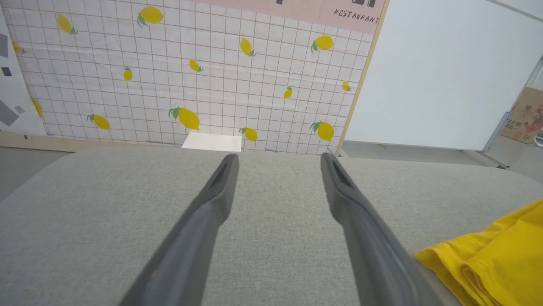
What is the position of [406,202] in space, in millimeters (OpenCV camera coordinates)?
(208, 88, 312)

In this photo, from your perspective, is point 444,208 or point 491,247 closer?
point 491,247

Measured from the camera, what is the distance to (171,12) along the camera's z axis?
0.656 metres

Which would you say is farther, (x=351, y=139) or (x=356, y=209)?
(x=351, y=139)

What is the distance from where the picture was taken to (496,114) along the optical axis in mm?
1227

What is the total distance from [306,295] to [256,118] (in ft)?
2.448

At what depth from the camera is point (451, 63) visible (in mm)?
1035

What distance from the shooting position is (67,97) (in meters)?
0.752

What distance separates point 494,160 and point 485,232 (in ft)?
5.012

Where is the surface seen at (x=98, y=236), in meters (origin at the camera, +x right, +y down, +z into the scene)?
(-0.178, 0.094, 0.205)

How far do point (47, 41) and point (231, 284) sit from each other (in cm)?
97.9

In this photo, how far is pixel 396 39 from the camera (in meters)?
0.951

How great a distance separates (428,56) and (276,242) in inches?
48.60

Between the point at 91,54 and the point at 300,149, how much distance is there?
87.8 centimetres

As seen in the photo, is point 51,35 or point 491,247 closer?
point 491,247

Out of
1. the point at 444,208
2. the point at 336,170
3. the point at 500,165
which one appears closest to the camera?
the point at 336,170

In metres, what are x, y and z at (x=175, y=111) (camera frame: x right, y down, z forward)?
(-0.383, -0.136, 0.826)

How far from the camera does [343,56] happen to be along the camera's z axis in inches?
31.17

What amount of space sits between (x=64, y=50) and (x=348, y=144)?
133.5 cm

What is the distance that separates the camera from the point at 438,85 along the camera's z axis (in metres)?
1.088

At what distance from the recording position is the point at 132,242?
0.670 feet

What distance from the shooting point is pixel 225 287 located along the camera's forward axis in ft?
0.581

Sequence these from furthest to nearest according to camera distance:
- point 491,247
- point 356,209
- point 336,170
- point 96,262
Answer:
point 491,247
point 96,262
point 336,170
point 356,209
